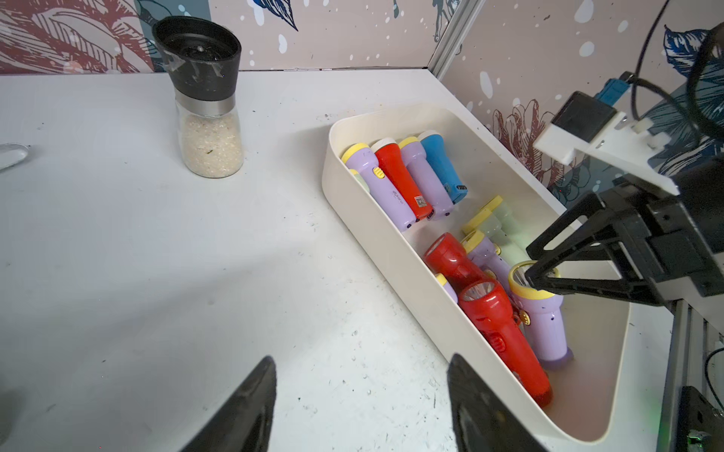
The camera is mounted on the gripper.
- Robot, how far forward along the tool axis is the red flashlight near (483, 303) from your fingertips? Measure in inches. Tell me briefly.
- Roughly 4.9 inches.
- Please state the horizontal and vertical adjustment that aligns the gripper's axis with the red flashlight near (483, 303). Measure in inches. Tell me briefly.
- The gripper should go 4.7 inches right and 3.6 inches down.
